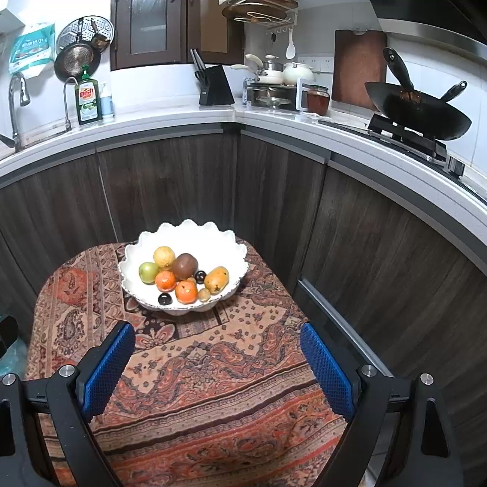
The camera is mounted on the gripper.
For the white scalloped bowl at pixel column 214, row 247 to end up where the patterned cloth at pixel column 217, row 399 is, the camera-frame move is 1 centimetre to the right, 25 centimetres down and 26 centimetres back.
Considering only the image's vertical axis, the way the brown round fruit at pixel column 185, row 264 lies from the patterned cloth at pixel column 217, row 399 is up.
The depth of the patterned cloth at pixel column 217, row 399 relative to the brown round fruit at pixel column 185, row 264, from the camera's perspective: closer.
